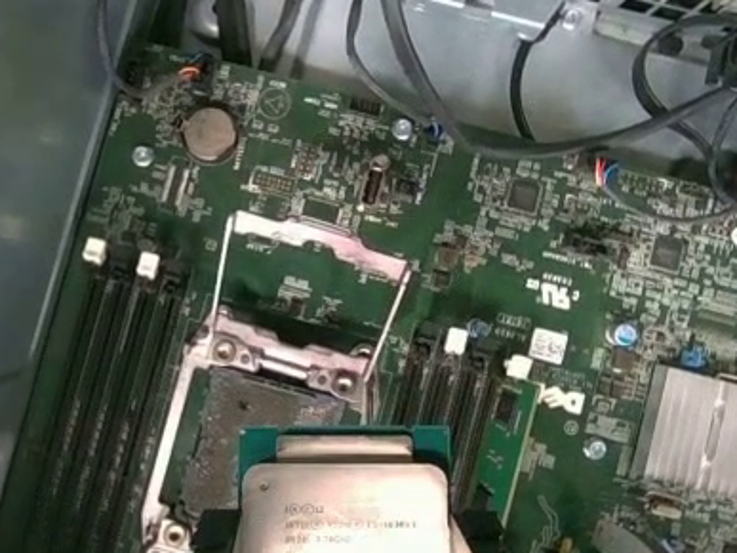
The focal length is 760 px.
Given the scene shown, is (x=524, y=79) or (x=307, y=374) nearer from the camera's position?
(x=307, y=374)

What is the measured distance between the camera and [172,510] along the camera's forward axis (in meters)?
0.28

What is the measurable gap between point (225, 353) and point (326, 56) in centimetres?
12.7

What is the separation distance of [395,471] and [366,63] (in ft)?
0.64

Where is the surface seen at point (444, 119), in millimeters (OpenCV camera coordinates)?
(26, -55, 265)

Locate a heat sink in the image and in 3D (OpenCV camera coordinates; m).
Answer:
(718, 439), at (0.127, 0.059, 0.288)

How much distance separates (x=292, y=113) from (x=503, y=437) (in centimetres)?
14.3

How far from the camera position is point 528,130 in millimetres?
299

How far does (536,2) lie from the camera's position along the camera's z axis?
0.703 feet

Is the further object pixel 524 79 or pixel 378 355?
pixel 524 79

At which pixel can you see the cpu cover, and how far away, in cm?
(290, 357), 27.9 cm

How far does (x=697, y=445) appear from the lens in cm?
28.6

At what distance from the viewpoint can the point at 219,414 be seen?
0.925 feet

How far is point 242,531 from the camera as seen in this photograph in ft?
0.51

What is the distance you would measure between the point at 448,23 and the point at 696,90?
0.10 m

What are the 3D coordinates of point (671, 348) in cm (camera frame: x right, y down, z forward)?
(11.4, 2.7, 29.8)

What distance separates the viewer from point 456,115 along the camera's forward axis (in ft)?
1.01

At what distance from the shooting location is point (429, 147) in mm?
292
